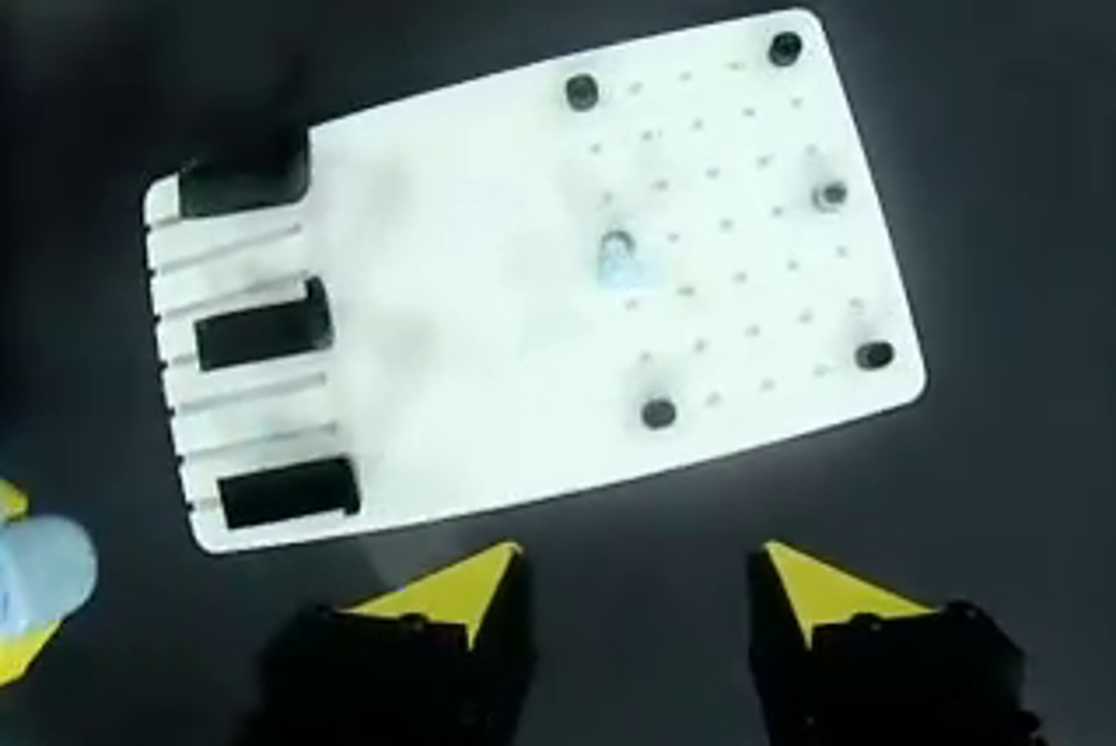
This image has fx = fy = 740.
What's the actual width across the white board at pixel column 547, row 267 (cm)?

15.8

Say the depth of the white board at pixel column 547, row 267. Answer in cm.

26.4

